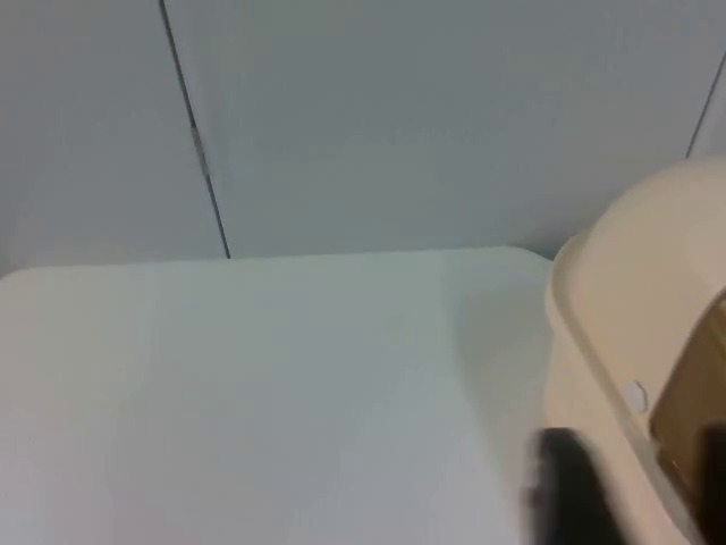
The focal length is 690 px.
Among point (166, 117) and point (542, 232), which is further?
point (542, 232)

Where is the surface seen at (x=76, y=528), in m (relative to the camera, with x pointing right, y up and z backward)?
(-0.195, -0.164, -0.472)

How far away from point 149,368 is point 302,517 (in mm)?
185

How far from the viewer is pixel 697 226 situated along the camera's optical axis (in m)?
0.343

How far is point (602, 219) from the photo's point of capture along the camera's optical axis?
0.426m

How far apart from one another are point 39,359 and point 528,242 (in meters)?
0.440

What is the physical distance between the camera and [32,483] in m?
0.496

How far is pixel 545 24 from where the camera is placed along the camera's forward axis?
1.598 feet

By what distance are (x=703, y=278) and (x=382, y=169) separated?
12.13 inches

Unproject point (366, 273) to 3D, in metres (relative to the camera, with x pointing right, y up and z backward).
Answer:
(0.000, 0.011, -0.638)

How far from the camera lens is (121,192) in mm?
586

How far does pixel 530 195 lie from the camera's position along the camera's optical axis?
611 mm

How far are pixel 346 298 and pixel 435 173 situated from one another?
0.133m

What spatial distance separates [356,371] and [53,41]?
1.056ft

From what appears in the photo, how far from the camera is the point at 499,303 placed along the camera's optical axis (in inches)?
23.92

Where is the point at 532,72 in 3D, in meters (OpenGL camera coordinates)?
(0.122, 0.157, -0.517)

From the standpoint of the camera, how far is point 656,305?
13.77 inches

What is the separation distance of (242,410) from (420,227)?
0.753 feet

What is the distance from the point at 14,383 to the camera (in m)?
0.559

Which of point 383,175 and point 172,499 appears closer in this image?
point 172,499
